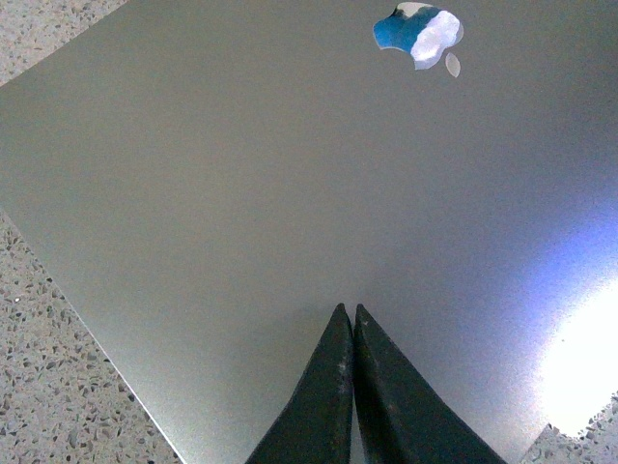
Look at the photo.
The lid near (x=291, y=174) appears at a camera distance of 0.12 meters.
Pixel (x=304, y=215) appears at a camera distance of 0.12 meters.
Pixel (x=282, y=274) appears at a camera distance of 0.11 meters.
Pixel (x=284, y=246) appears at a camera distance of 0.11 meters.
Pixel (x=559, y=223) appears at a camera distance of 0.11 meters.
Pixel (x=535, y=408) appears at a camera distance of 0.10 meters.
